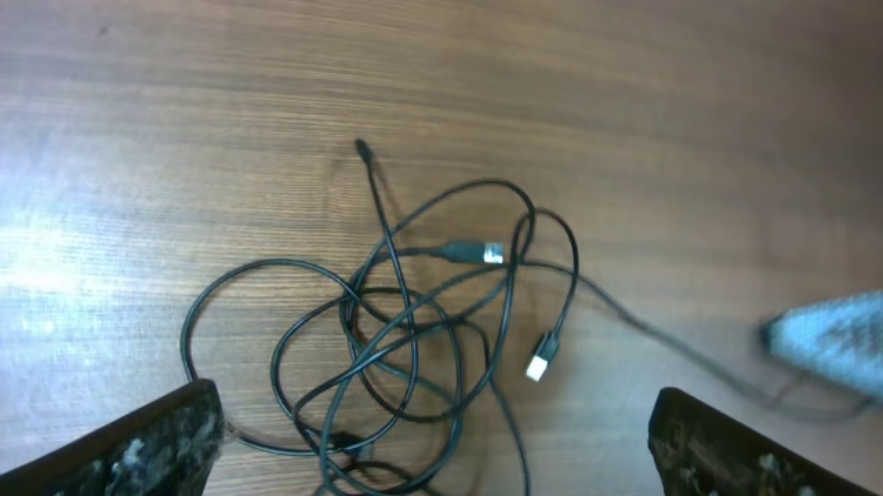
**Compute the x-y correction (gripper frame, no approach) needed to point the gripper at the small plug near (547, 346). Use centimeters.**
It's 7.3 cm to the right and 12.6 cm down in the gripper's frame.

